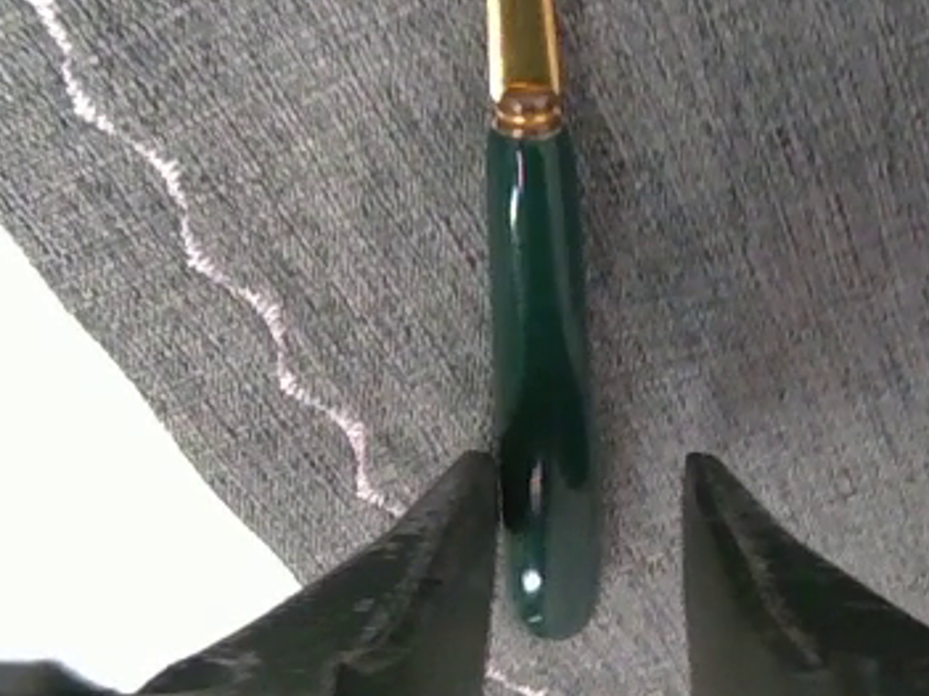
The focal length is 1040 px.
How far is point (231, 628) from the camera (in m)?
0.170
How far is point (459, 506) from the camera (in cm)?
11.7
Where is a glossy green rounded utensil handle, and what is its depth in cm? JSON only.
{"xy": [546, 437], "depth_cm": 14.5}
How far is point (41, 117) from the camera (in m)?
0.122
